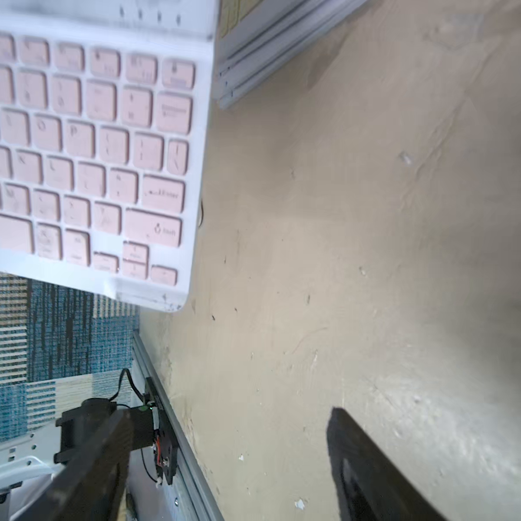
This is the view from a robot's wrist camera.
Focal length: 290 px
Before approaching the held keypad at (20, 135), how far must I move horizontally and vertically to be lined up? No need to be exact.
11 centimeters to the left and 7 centimeters up
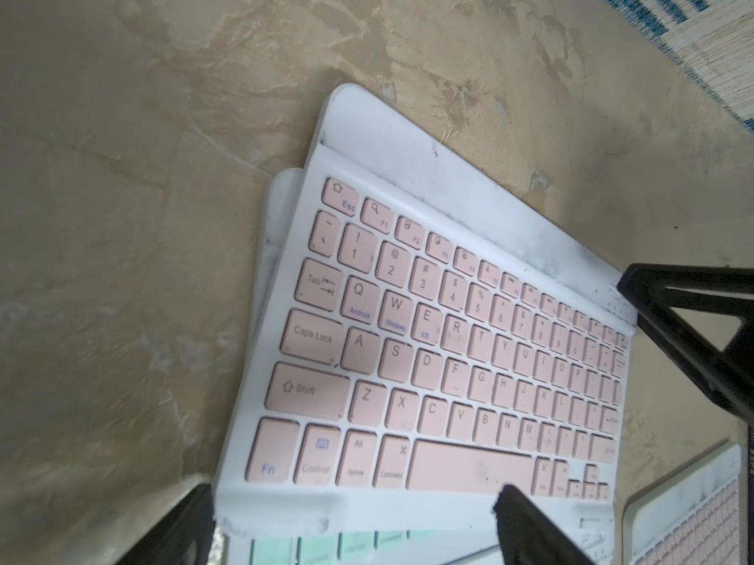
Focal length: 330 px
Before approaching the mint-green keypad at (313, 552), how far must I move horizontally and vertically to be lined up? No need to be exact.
2 centimeters to the left and 4 centimeters down
